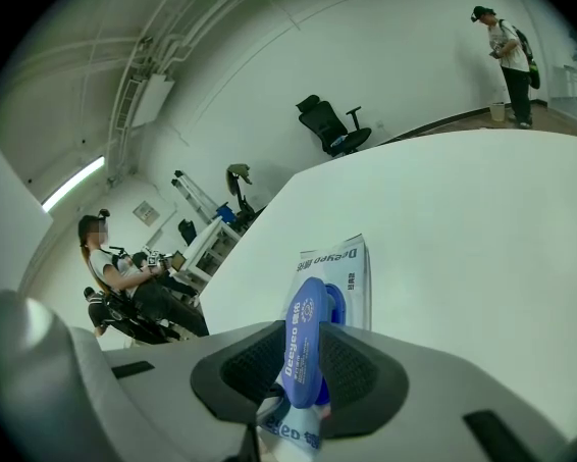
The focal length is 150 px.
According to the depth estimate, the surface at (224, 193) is 10 ft from the camera.
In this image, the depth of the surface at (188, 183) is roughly 9 ft.
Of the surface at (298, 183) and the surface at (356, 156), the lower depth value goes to the surface at (356, 156).
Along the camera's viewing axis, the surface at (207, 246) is 4 ft out.
